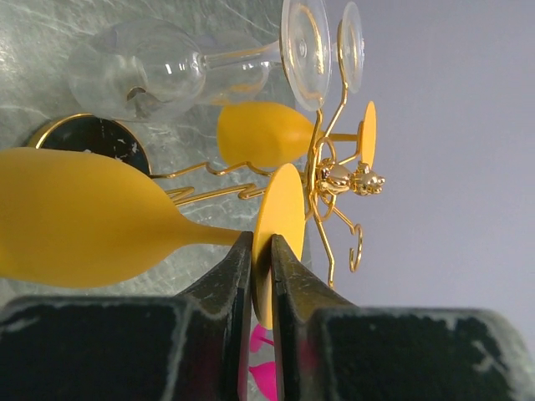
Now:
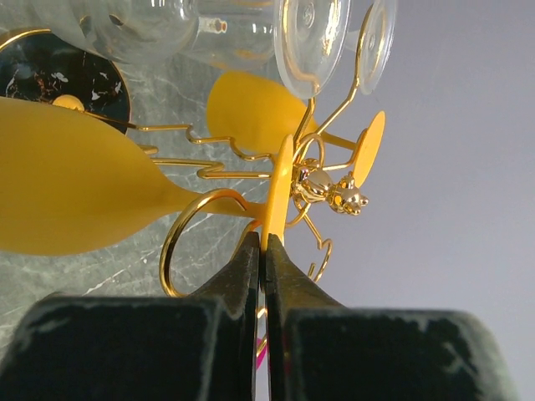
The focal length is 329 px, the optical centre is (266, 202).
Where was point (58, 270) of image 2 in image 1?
hidden
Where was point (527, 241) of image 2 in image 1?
out of view
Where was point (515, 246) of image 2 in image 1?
out of view
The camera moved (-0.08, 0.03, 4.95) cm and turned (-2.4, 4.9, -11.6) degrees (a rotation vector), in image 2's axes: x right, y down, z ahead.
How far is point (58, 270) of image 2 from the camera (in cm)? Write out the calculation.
Match in image 1: hidden, so can't triangulate
Depth by eye ≈ 40.8 cm
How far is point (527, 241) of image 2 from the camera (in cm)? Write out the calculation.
Match in image 1: out of view, so can't triangulate
Depth by eye ≈ 61.7 cm
